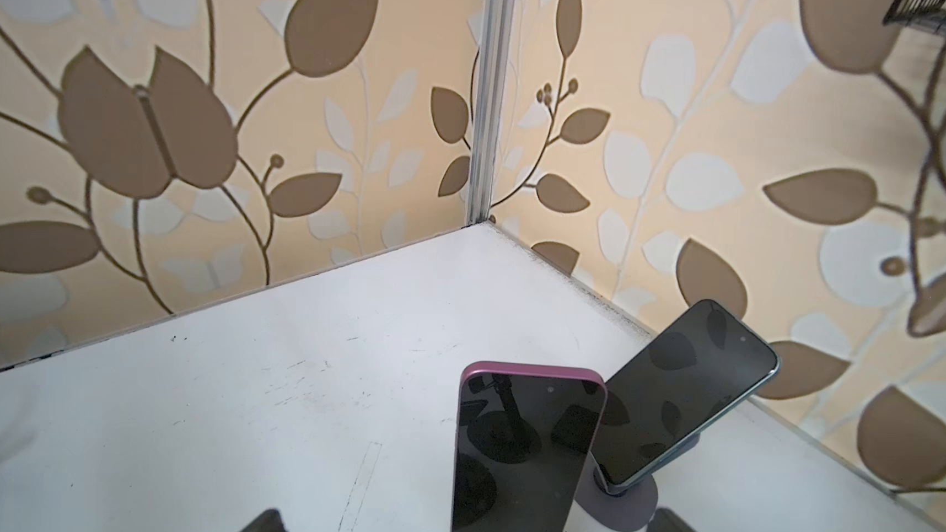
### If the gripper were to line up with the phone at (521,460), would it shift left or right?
right

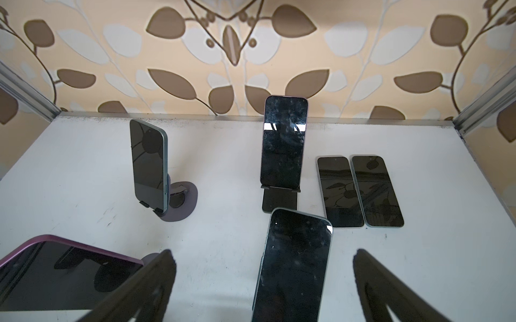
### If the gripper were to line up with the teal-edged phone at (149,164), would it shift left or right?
left

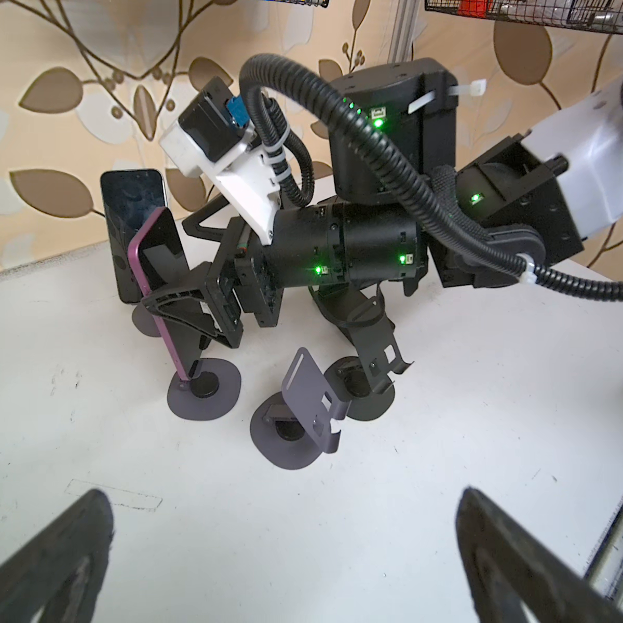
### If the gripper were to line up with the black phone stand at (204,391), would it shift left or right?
left

